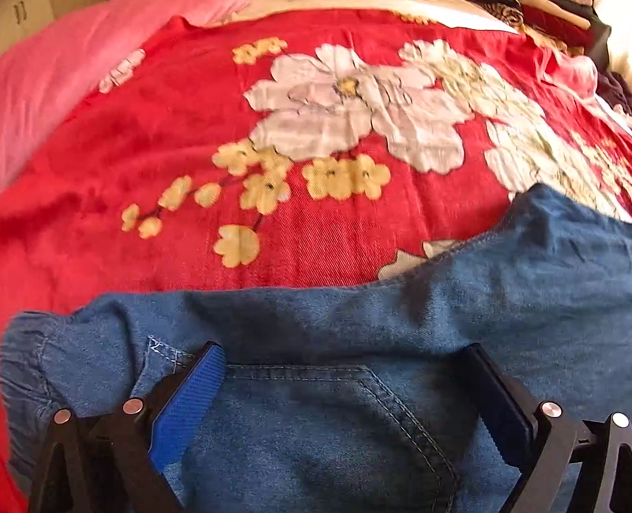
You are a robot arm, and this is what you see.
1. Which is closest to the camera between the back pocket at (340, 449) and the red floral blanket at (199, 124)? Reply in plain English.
Between the red floral blanket at (199, 124) and the back pocket at (340, 449), the nearer to the camera turns out to be the back pocket.
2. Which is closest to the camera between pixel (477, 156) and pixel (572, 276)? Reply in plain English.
Between pixel (572, 276) and pixel (477, 156), the nearer to the camera turns out to be pixel (572, 276).
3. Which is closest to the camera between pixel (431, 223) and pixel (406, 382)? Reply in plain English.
Between pixel (406, 382) and pixel (431, 223), the nearer to the camera turns out to be pixel (406, 382).
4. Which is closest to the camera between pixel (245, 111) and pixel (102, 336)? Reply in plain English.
Between pixel (102, 336) and pixel (245, 111), the nearer to the camera turns out to be pixel (102, 336).
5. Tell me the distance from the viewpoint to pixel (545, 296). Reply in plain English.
The depth of pixel (545, 296) is 0.098 m.
